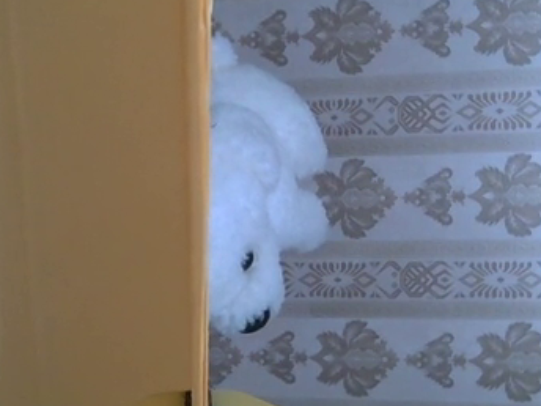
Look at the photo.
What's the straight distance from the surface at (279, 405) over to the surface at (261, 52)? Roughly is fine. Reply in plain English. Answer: Straight line: 0.32 metres.
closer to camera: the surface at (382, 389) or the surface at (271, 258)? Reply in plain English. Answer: The surface at (271, 258) is closest.
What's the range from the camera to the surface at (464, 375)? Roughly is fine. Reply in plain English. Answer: Somewhere near 0.55 metres.
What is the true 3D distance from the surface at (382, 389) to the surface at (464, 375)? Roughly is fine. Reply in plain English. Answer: The distance is about 0.07 metres.
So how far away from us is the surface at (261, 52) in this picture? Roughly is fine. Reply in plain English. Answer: The surface at (261, 52) sits about 0.54 metres away.
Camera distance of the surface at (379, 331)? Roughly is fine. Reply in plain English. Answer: The surface at (379, 331) sits about 0.55 metres away.
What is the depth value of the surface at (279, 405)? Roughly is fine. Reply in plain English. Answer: 0.57 metres from the camera.
